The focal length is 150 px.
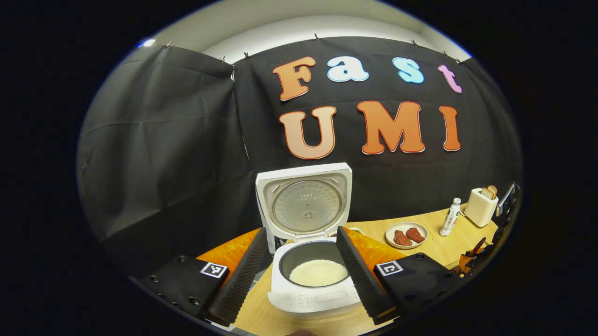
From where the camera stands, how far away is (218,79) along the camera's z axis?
778 millimetres

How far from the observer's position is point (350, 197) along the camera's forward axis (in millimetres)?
379

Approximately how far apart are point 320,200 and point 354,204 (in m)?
0.494

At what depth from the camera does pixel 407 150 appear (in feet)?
2.043

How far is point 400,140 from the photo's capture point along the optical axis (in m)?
0.628

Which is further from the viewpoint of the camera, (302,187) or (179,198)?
(179,198)

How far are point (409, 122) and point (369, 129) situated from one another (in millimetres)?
241

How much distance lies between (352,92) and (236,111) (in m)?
0.808

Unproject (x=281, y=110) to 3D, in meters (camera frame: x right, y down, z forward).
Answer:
(-0.106, -0.418, 0.862)

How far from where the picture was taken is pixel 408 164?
63.4cm

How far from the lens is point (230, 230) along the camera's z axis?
2.402 feet

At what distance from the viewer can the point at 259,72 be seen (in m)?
0.861

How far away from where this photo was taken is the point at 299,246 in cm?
39.8

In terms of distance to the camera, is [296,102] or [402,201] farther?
[296,102]

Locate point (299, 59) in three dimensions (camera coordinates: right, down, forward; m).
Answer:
(0.006, -0.829, 0.736)

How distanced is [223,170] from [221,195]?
166 millimetres

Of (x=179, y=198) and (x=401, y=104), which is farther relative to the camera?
(x=401, y=104)

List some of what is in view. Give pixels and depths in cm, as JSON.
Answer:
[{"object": "grey inner pot", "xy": [314, 262], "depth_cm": 41.0}]
